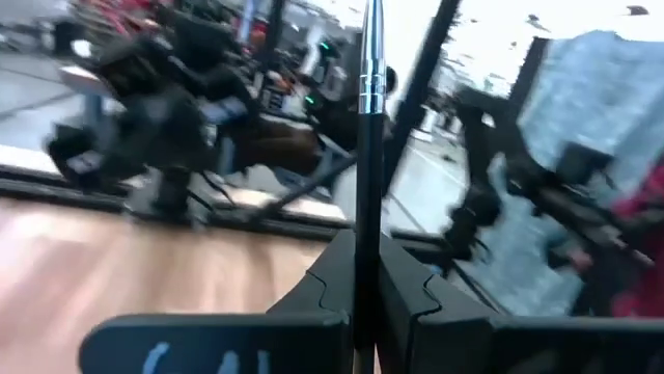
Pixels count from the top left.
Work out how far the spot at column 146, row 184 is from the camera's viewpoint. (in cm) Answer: 58 cm.
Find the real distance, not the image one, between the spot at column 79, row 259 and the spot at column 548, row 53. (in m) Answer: 2.54 m.
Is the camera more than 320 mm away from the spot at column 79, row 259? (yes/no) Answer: Yes.
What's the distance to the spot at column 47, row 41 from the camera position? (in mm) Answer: 3614 mm.
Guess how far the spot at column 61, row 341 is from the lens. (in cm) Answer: 32 cm.
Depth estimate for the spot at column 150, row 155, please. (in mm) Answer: 288 mm.
